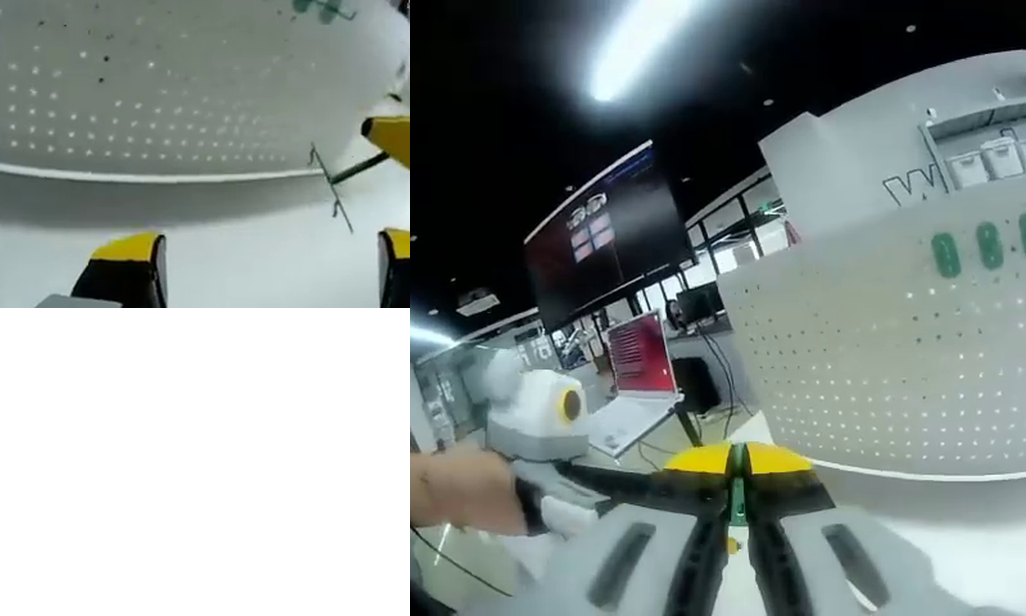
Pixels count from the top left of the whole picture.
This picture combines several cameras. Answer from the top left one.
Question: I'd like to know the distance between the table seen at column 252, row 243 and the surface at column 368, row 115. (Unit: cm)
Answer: 37.2 cm

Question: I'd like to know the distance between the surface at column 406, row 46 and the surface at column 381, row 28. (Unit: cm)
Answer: 11.7 cm

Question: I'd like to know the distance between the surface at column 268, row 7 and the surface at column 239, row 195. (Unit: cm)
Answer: 29.8 cm

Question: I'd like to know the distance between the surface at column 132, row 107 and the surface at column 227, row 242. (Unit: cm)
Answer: 21.8 cm

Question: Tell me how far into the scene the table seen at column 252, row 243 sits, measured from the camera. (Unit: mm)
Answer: 411 mm

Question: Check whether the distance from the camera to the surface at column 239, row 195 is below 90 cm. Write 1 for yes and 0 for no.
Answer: 1

